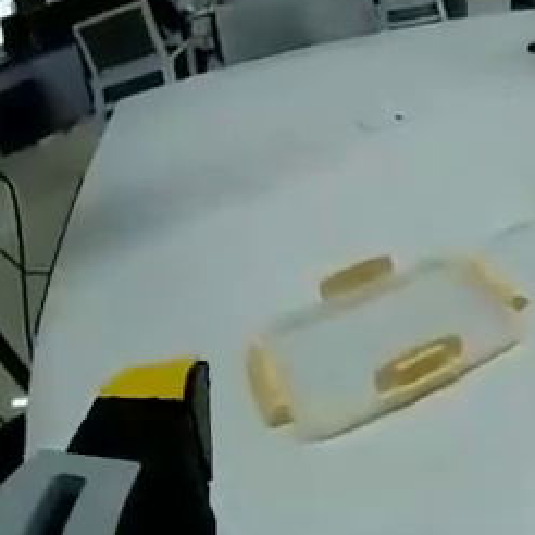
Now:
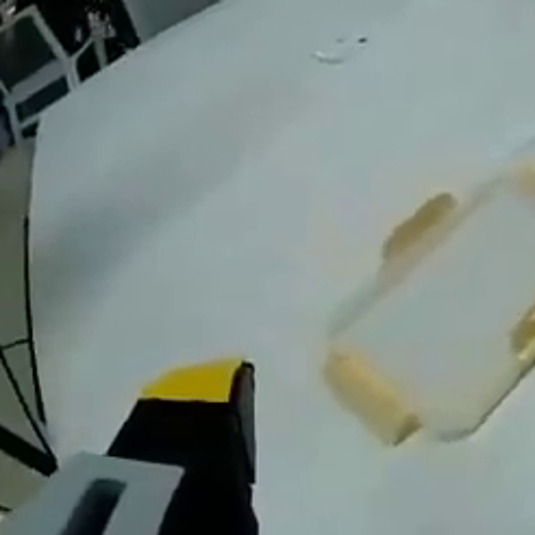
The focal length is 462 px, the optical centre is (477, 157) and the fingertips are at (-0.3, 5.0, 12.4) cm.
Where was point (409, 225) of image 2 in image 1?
[346, 273]
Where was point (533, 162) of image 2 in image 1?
[479, 254]
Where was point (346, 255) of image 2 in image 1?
[304, 283]
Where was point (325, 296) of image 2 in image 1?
[270, 308]
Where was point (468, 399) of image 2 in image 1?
[335, 413]
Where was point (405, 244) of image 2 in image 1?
[340, 289]
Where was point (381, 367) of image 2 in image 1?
[281, 367]
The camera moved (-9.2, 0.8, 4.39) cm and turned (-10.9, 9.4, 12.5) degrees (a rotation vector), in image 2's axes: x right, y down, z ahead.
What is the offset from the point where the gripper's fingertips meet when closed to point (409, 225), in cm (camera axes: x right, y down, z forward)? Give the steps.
Match in image 1: (346, 273)
Lens distortion: small
With the camera's turn undone = (346, 273) rotated by (10.9, -9.4, -12.5) degrees = (286, 221)
Disparity in x = 286 - 409 = -123 px
Pixels from centre = 286 - 477 = -191 px
Depth = (focal length * move right - pixels from centre * move ahead) / disparity = (462 * (-9.2) - (-191) * 4.39) / (-123) = (-4250.4 - (-838.49)) / (-123) = -3411.91 / (-123) = 27.7 cm
Right of the camera = (x - centre x) * depth / focal length = (409 - 477) * 27.7 / 462 = -4.1 cm
Down from the camera = (y - centre y) * depth / focal length = (225 - 157) * 27.7 / 462 = 4.1 cm
Offset = (right, down, depth) - fingertips = (-4.1, 4.1, 27.7) - (-0.3, 5.0, 12.4) = (-3.8, -0.9, 15.3) cm
Would closing now pinch that exact spot? no
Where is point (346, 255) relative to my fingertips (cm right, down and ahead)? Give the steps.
Match in image 1: (304, 283)
Lens distortion: too large to triangulate
Depth by eye ≈ 29.7 cm
Right of the camera ≈ -8.8 cm
Down from the camera ≈ 6.6 cm
Offset = (right, down, depth) - fingertips = (-8.8, 6.6, 29.7) - (-0.3, 5.0, 12.4) = (-8.5, 1.6, 17.3) cm
Would closing now pinch that exact spot? no
